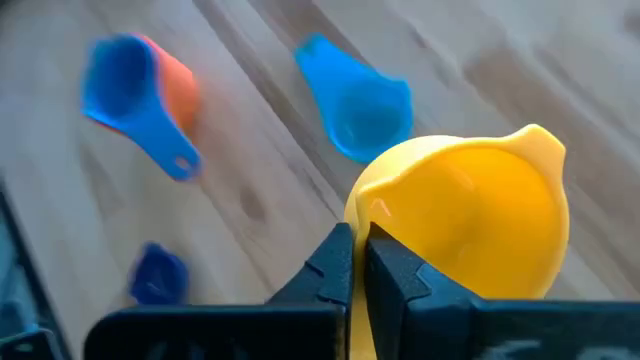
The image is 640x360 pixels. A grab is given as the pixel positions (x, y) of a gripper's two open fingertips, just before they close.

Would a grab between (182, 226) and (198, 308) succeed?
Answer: No

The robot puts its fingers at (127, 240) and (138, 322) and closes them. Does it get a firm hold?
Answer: No

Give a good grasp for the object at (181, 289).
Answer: [[164, 230], [172, 312]]

